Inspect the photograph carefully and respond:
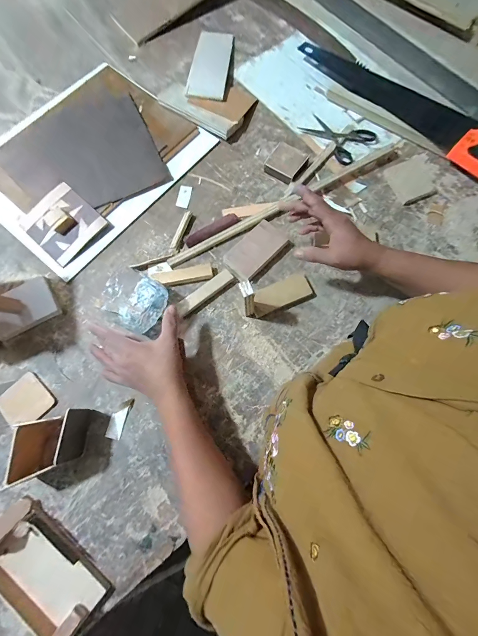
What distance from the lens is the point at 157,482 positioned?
413 millimetres

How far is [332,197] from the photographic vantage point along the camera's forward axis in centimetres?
53.8

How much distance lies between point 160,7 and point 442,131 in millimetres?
798

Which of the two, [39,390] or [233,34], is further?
[233,34]

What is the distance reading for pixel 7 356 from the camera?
1.498 ft

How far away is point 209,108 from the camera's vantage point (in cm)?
56.7

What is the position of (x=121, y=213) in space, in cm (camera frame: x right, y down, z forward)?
(-21.6, -19.3, 52.4)

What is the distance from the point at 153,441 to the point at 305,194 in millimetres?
414

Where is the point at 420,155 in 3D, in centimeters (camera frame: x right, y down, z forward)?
(36.0, -32.3, 56.4)

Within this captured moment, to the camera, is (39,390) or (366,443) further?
(39,390)

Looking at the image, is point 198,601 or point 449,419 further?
point 198,601

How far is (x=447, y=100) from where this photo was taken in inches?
23.26

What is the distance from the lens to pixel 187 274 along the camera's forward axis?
487mm

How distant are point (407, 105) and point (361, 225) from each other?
309 millimetres

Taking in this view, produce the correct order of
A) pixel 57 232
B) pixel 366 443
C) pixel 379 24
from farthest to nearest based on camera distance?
pixel 379 24 → pixel 57 232 → pixel 366 443

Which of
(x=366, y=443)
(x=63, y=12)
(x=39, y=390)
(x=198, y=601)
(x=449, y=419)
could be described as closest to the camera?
(x=449, y=419)

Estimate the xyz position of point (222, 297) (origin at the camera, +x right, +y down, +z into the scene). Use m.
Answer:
(-0.028, -0.036, 0.488)

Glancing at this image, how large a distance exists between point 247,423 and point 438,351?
28.7cm

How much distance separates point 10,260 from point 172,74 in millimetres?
526

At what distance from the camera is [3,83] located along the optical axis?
2.002 feet

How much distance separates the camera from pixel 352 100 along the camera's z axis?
0.589 m

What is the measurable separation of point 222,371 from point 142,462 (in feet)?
0.575

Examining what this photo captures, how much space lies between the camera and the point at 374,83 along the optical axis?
1.952ft
